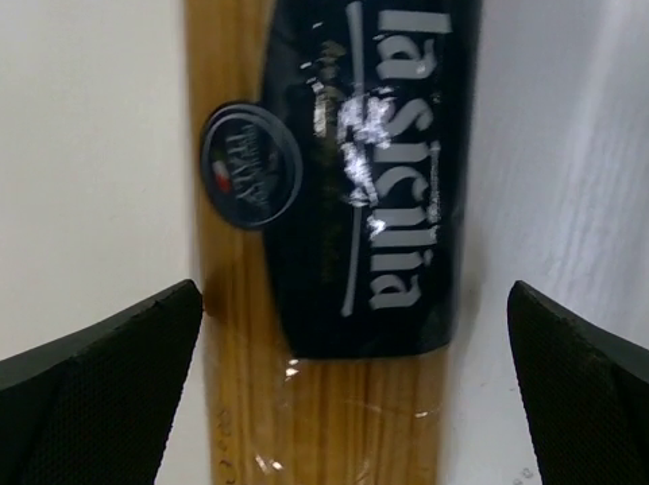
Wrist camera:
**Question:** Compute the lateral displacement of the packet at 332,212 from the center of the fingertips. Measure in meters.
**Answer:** It comes to 0.004 m to the left.

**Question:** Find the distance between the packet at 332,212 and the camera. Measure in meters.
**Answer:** Close to 0.131 m.

